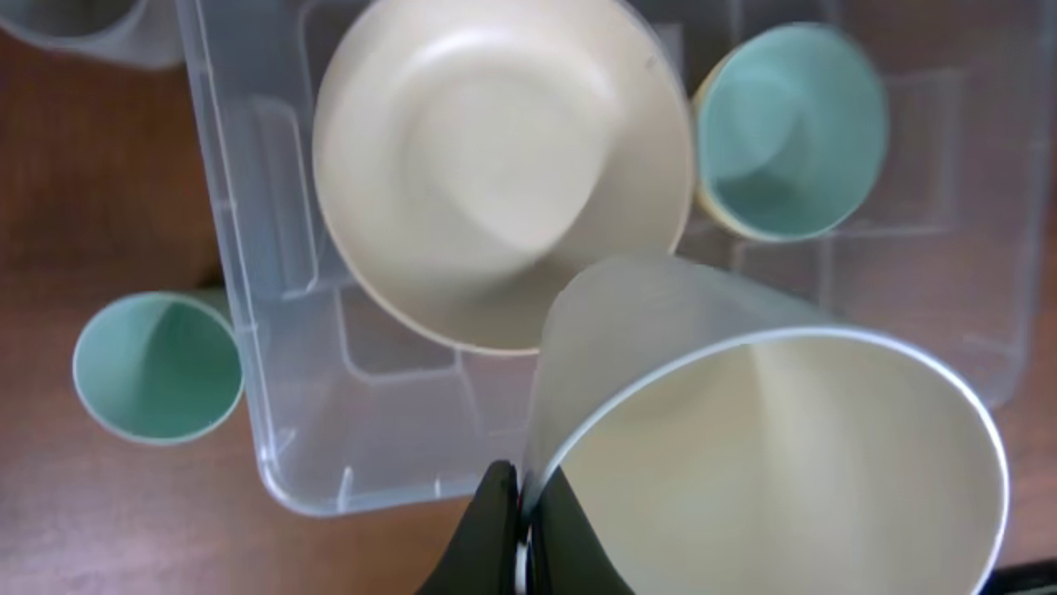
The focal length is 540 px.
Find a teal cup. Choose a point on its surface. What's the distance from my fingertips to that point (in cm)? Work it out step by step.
Where the fingertips would meet: pixel (525, 488), depth ≈ 9.5 cm
Teal cup: pixel (157, 367), depth ≈ 30.2 cm
Ahead = object depth - fingertip depth = 30.2 - 9.5 = 20.7 cm
Right of the fingertips ≈ -21.1 cm
Down from the fingertips ≈ 0.6 cm
Straight-line distance = √(ahead² + right² + down²) = √(20.7² + (-21.1)² + 0.6²) = 29.6 cm
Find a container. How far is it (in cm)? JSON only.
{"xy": [248, 364], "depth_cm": 22.0}
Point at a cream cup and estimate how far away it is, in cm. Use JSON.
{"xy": [760, 463], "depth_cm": 14.6}
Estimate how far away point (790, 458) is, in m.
0.141
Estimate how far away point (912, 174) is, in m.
0.407
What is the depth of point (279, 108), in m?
0.320
